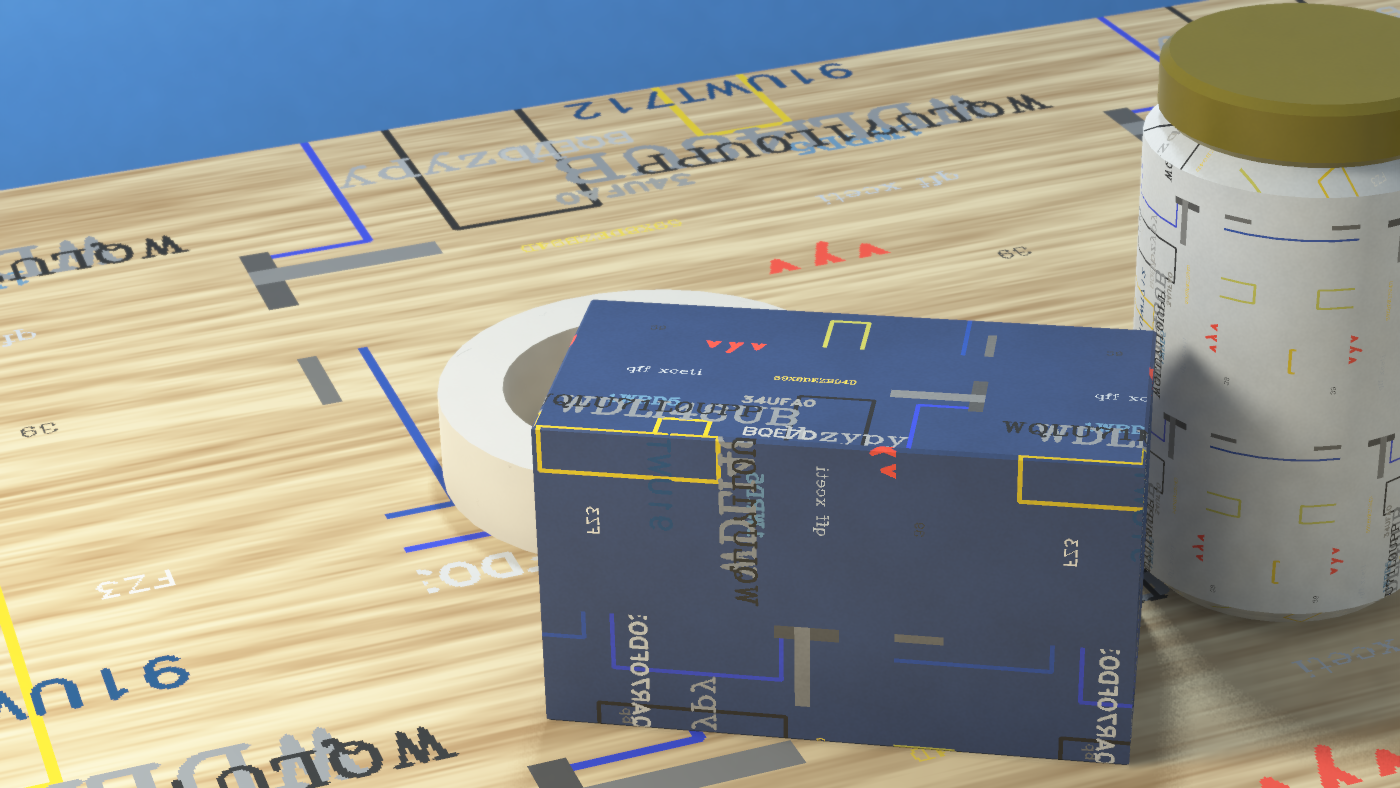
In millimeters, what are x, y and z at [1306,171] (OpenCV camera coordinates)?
(134, -49, 665)

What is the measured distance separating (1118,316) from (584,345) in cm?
23.3

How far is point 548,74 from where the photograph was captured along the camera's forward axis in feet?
3.69

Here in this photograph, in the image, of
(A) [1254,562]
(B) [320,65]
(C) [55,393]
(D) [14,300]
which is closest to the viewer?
(A) [1254,562]

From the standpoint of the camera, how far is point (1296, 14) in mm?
707

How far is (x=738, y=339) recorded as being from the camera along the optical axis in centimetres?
68.9

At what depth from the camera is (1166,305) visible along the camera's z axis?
0.70m

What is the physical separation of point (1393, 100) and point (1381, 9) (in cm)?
44.1

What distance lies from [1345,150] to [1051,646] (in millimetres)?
126

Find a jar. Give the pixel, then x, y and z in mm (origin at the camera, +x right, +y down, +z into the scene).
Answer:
(1274, 311), at (129, -18, 677)

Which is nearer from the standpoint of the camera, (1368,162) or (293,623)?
(1368,162)

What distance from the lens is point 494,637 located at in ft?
2.37

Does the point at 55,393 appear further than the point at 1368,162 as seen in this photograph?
Yes

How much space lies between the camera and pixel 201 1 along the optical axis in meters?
1.06

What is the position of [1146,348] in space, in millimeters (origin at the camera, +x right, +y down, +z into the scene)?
(101, -10, 681)

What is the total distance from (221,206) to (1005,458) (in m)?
0.39

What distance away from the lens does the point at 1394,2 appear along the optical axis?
109.1cm

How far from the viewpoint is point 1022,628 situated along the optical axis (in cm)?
65.6
